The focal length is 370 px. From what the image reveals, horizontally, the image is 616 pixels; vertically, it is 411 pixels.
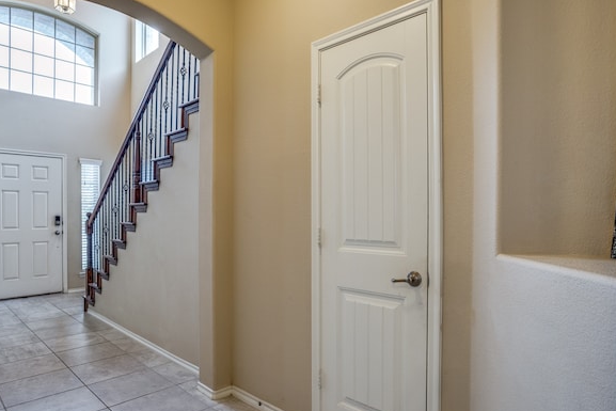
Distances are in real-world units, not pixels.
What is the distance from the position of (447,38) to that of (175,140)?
2.43 meters

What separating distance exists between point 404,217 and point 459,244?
0.28 metres

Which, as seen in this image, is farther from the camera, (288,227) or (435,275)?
(288,227)

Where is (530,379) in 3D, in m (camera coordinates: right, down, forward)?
(0.63, 0.49, 1.04)

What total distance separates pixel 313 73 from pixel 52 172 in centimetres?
544

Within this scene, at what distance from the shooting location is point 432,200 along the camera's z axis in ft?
5.32

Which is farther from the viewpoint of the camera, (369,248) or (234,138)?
(234,138)

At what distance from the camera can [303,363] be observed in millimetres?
2156

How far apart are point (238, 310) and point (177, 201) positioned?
3.95 feet

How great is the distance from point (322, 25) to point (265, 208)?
1132 millimetres

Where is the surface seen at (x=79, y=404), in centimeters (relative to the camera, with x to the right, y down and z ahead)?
(-152, 132, 247)

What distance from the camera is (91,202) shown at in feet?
20.5

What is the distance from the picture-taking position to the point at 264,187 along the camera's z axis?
2.41 metres

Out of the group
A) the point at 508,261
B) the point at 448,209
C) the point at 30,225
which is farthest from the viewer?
the point at 30,225

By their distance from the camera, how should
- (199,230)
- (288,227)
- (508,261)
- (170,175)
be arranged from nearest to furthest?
(508,261)
(288,227)
(199,230)
(170,175)

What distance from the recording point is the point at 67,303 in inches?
208

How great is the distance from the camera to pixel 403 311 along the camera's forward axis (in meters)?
1.72

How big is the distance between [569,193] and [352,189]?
0.93m

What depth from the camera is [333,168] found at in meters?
2.00

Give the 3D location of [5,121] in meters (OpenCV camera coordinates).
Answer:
(-4.35, -1.22, 5.43)

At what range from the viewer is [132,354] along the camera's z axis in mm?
3370

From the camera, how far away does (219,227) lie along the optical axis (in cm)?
259

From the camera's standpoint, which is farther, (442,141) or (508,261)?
(442,141)
